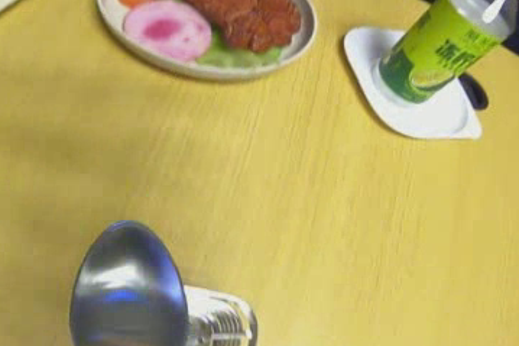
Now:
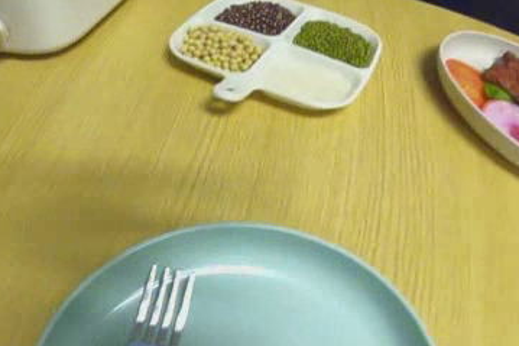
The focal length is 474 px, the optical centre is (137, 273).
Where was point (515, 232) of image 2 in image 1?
[103, 112]
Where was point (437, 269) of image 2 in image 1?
[2, 140]
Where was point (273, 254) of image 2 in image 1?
out of view
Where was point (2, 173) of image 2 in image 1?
out of view
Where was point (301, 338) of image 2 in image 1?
out of view
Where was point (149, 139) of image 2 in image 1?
out of view
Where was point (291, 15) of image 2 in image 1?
out of view
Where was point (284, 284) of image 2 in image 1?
out of view
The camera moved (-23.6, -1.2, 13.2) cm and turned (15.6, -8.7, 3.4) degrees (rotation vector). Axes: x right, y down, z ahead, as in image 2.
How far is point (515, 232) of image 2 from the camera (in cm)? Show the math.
Match in image 1: (103, 112)
Lens distortion: too large to triangulate
Depth by eye: about 24.8 cm
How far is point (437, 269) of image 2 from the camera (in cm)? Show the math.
Match in image 1: (2, 140)
Lens distortion: too large to triangulate
Depth by eye: about 24.7 cm
